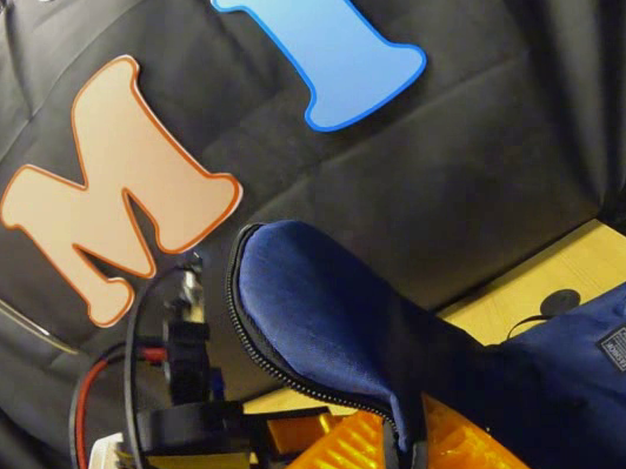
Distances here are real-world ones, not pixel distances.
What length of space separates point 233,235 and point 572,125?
460 millimetres

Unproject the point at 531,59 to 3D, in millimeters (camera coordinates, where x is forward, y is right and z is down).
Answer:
(345, 242, -243)

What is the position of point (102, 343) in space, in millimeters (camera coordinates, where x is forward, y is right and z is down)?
(572, -389, 209)

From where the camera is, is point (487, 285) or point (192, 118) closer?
point (192, 118)

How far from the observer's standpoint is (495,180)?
0.414m

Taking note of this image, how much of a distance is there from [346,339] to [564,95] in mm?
442

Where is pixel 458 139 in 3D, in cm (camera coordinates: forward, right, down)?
(39.6, 16.2, -12.7)

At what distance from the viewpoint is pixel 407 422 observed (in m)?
0.104

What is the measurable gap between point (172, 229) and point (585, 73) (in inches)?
22.54

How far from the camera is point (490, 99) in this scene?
0.372 meters

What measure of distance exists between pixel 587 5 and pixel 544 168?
263mm

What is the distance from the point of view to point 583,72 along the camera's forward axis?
334mm

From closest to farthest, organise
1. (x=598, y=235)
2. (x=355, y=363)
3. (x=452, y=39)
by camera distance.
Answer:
(x=355, y=363), (x=452, y=39), (x=598, y=235)

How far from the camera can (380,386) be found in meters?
0.112

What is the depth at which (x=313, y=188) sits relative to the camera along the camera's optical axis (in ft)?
1.428

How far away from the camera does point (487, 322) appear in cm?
43.7

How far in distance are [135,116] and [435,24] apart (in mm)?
381

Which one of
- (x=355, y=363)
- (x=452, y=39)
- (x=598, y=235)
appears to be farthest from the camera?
(x=598, y=235)

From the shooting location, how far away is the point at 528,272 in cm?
46.1

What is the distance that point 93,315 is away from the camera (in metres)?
0.535

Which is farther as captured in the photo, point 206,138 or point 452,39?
point 206,138

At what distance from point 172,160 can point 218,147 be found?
0.213ft
